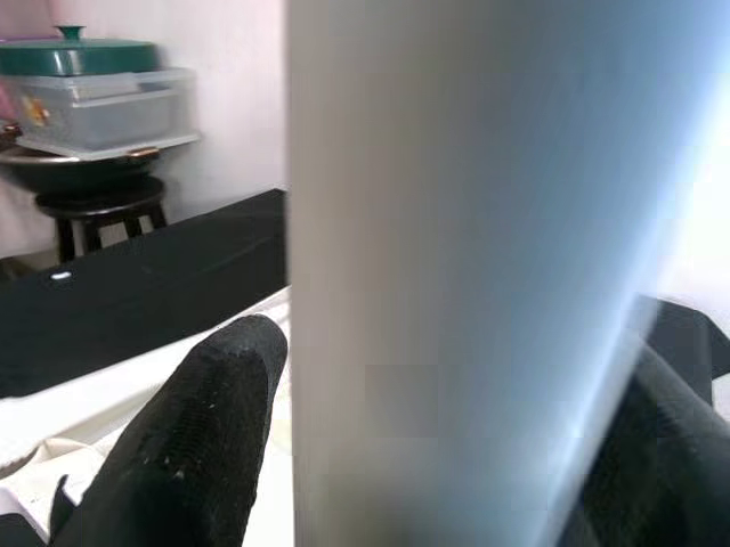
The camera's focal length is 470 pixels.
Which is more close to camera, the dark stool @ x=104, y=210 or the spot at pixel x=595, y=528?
spot at pixel x=595, y=528

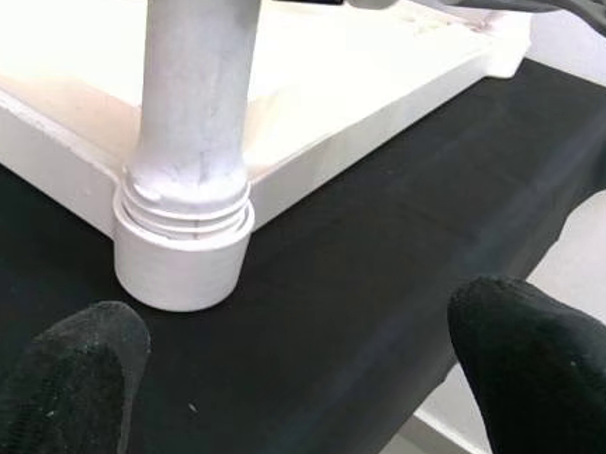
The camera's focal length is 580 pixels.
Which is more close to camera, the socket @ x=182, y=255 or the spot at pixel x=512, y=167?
socket @ x=182, y=255

